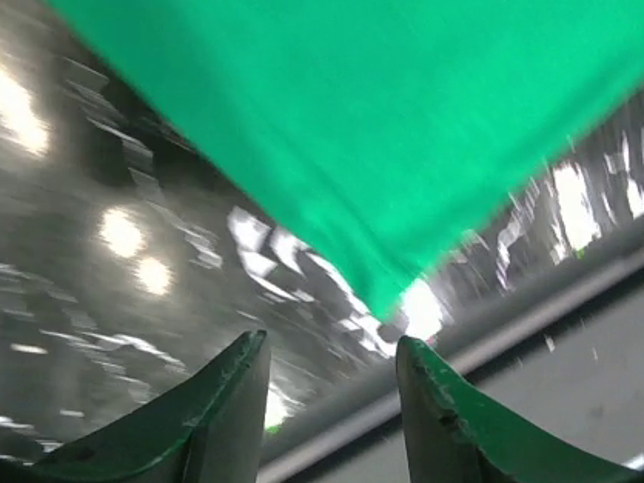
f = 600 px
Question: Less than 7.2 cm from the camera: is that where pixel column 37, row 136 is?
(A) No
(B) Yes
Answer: A

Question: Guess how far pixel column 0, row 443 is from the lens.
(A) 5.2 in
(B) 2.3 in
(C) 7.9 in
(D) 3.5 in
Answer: C

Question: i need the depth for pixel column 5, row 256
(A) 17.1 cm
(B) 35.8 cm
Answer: A

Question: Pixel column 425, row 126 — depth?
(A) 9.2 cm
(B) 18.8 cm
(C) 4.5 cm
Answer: B

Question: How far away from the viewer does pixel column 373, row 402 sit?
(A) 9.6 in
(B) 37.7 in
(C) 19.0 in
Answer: A

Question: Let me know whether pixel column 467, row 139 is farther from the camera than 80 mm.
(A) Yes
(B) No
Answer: A

